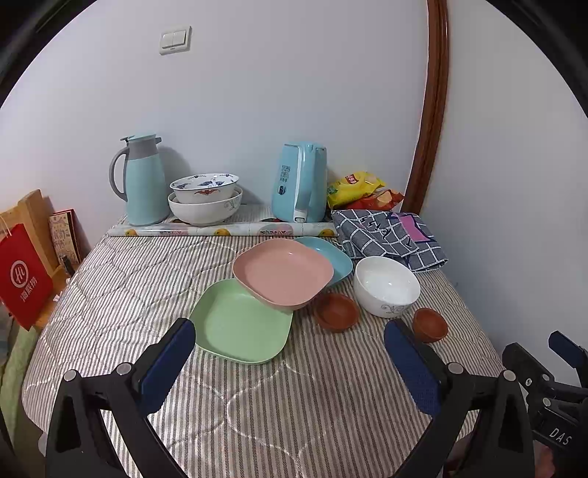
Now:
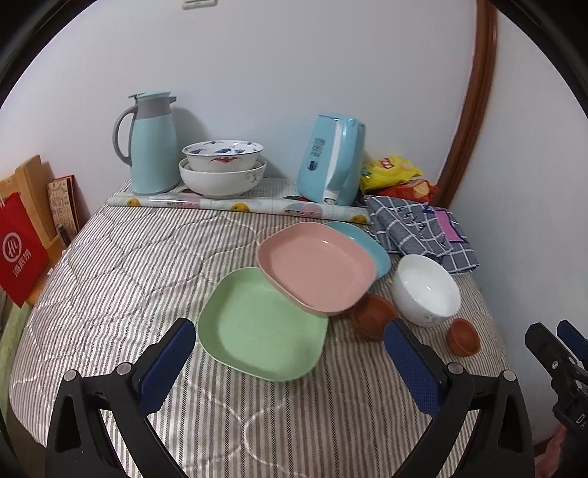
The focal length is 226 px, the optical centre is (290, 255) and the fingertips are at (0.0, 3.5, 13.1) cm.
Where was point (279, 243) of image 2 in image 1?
[251, 258]
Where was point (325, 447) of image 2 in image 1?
[296, 422]
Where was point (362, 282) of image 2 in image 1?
[322, 282]
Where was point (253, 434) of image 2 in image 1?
[234, 411]
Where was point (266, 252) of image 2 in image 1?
[242, 266]
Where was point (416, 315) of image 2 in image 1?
[375, 306]
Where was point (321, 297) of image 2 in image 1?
[285, 296]
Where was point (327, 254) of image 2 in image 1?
[293, 263]
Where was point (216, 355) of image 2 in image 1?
[204, 347]
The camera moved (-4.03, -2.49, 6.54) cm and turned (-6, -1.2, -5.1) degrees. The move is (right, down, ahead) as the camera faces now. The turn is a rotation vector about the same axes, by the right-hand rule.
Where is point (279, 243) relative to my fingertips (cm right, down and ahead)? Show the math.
In image 1: (251, 258)
Lens distortion: small
Without the rotation = (251, 258) rotated by (6, 1.2, 5.1) degrees = (257, 231)
Parallax in x = 257 - 279 = -22 px
Pixels from centre = 257 - 290 = -33 px
Depth = (focal length * move right - pixels from centre * move ahead) / parallax = (226 * (-4.03) - (-33) * 6.54) / (-22) = (-910.78 - (-215.82)) / (-22) = -694.96 / (-22) = 31.6 cm
Right of the camera = (x - centre x) * depth / focal length = (279 - 290) * 31.6 / 226 = -1.5 cm
Down from the camera = (y - centre y) * depth / focal length = (243 - 255) * 31.6 / 226 = -1.7 cm
From the fingertips = (right, down, depth) - fingertips = (-1.5, -1.7, 31.6) - (0.0, 3.5, 13.1) = (-1.5, -5.2, 18.5) cm
Would closing now pinch that exact spot? no
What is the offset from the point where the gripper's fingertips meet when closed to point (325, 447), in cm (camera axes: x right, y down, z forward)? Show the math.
In image 1: (296, 422)
Lens distortion: too large to triangulate
Depth by eye: about 16.9 cm
Right of the camera: about 3.6 cm
Down from the camera: about 19.9 cm
From the fingertips = (right, down, depth) - fingertips = (3.6, 19.9, 16.9) - (0.0, 3.5, 13.1) = (3.6, 16.4, 3.8) cm
Would closing now pinch that exact spot? no
